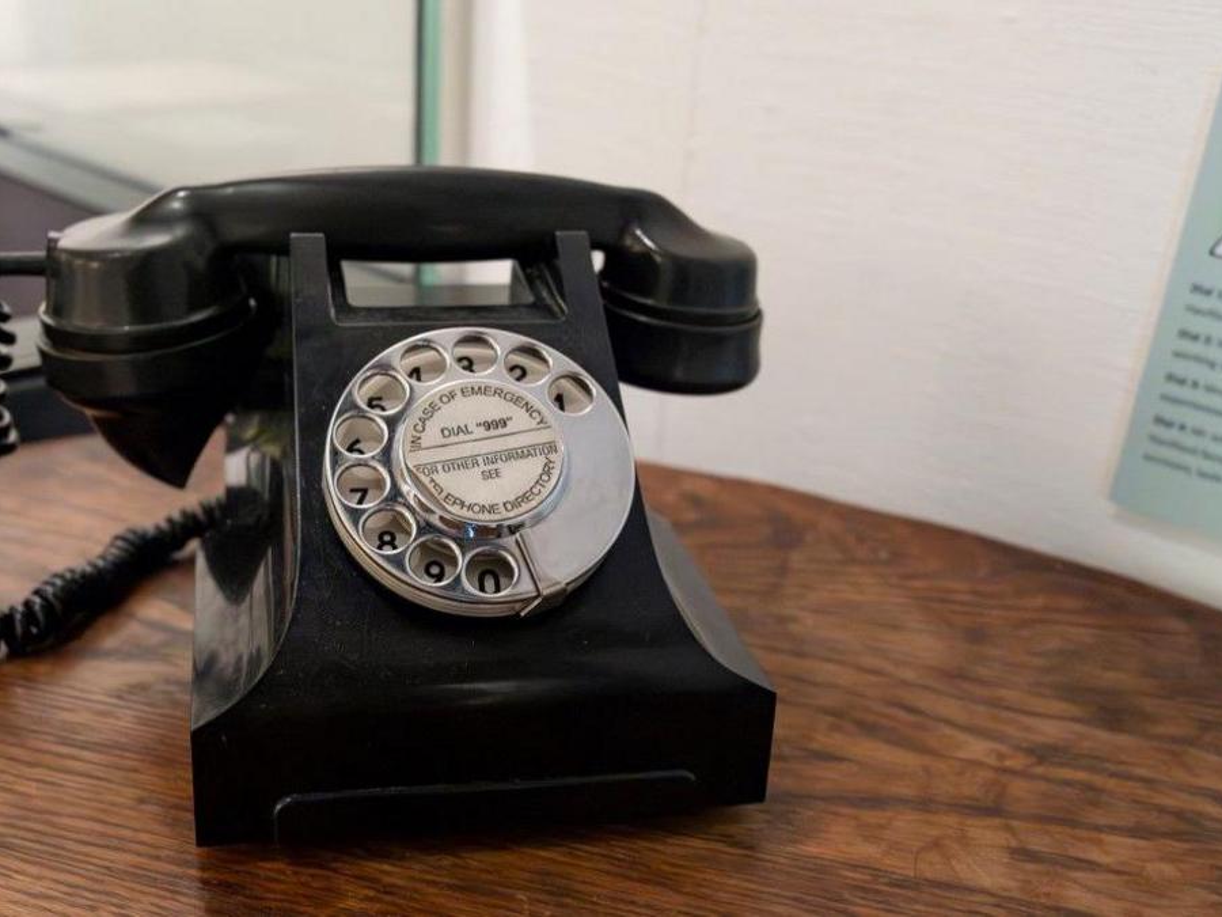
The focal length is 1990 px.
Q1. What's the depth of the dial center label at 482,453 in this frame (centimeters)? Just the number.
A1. 49.5

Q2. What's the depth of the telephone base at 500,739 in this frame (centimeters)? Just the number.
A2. 48.6

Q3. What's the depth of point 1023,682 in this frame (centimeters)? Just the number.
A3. 60.1

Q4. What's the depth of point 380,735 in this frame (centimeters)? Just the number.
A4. 47.7

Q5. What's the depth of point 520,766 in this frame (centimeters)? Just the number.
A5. 49.0

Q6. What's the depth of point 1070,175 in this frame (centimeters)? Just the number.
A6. 65.5

